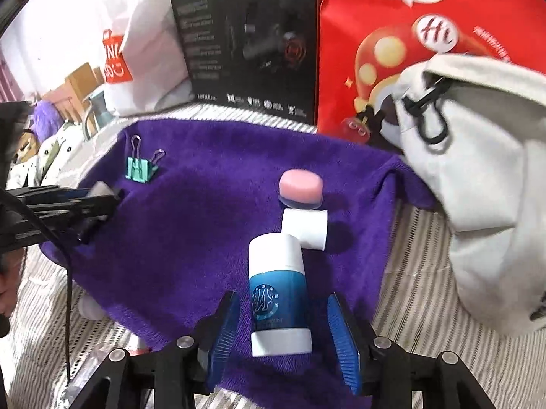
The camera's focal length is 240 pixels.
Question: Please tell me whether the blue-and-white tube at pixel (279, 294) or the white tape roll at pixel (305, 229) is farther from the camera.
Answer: My answer is the white tape roll.

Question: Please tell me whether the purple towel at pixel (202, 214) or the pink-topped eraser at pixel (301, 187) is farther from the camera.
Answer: My answer is the purple towel.

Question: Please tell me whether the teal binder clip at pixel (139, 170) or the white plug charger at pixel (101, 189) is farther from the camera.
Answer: My answer is the teal binder clip.

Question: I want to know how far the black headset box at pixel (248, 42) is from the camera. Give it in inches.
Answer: About 7.9 inches from the camera.

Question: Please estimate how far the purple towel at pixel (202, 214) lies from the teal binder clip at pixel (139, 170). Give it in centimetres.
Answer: About 11.1 centimetres, straight-line.

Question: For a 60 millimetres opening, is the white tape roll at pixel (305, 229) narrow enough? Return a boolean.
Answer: true

